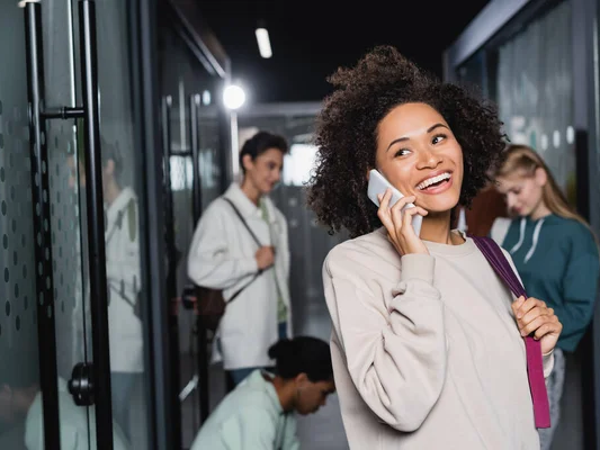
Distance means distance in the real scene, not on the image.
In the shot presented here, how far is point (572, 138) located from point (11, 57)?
2.86 meters

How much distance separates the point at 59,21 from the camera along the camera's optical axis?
2.23m

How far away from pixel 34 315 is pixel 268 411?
47.5 inches

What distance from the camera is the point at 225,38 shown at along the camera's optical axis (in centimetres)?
897

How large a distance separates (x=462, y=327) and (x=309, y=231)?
836 cm

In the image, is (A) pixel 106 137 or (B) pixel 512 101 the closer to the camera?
(A) pixel 106 137

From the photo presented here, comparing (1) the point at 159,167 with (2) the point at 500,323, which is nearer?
(2) the point at 500,323

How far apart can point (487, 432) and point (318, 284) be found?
28.2 ft

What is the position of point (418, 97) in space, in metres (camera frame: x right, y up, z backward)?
(0.26, 0.28, -1.68)

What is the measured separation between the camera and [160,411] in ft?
11.6

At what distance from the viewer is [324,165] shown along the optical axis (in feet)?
5.88

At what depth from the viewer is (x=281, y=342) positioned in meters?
3.13

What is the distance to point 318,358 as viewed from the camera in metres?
3.08

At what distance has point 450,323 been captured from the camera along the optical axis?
145 centimetres

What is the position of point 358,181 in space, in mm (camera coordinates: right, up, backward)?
(133, 98, -1708)

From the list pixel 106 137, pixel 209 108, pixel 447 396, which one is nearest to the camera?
pixel 447 396

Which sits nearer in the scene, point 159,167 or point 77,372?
point 77,372

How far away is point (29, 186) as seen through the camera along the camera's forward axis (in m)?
1.85

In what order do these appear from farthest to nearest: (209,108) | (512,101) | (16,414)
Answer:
(209,108)
(512,101)
(16,414)

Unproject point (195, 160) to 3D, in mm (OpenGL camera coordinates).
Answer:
(-594, 367, -4278)

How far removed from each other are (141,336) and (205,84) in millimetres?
3140

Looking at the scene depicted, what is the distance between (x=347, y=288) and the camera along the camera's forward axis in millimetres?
1447

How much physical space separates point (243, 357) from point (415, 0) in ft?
16.1
